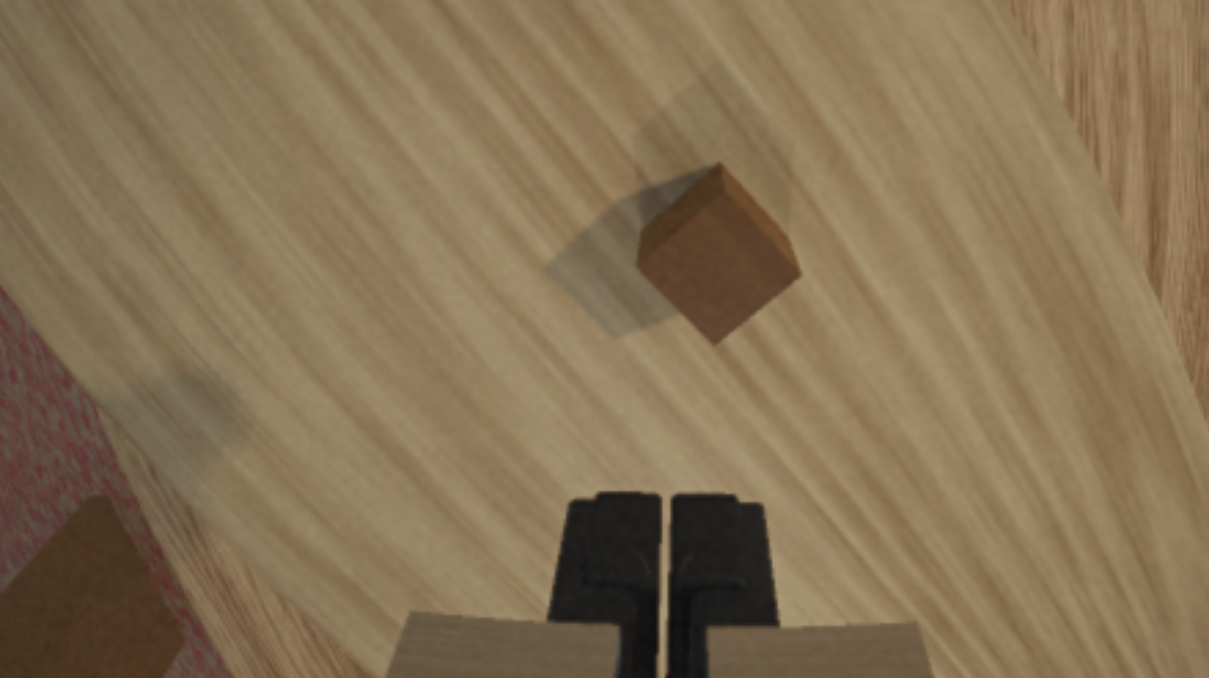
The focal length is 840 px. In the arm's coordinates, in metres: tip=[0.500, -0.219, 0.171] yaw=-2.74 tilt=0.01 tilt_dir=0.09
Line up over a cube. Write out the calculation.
Cube: at (715, 256)
Going straight down, the gripper lands at: (674, 263)
Offset right in the picture ≈ 0.010 m
Offset up in the picture ≈ 0.002 m
Picture right, in the arm's axes = (cos(yaw), sin(yaw)) = (cos(-2.74), sin(-2.74)) = (-0.920, -0.391)
Picture up, in the arm's axes = (-sin(yaw), cos(yaw)) = (0.391, -0.920)
Move = offset right × picture right + offset up × picture up = 0.010 × (-0.920, -0.391) + 0.002 × (0.391, -0.920) = (-0.008, -0.006) m
Target = tip + move = (0.500, -0.219) + (-0.008, -0.006) = (0.492, -0.225) m
Distance to move = √((-0.008)² + (-0.006)²) = 0.010 m
Lined up to begin with (within 0.02 m)? 0.010 < 0.02, so yes
